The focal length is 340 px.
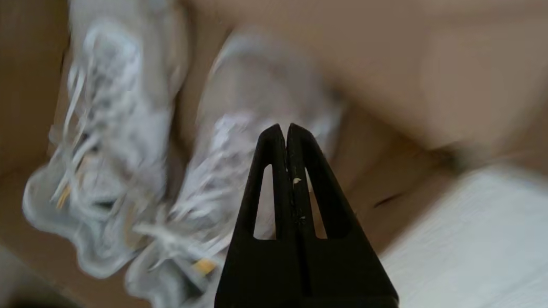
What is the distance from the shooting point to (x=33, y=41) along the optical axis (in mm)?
268

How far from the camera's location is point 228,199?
9.80 inches

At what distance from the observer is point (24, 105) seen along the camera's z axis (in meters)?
0.294

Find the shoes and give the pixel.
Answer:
(129, 177)

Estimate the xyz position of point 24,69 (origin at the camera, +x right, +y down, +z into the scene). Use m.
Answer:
(-0.214, -0.073, 0.275)

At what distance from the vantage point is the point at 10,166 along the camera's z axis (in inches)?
12.44

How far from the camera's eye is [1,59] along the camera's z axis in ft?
0.855

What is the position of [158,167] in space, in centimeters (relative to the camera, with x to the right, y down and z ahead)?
(-9.4, 1.1, 27.1)

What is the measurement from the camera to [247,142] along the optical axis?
8.92 inches

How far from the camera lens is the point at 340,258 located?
0.077 metres

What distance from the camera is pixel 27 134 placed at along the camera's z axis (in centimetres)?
31.2
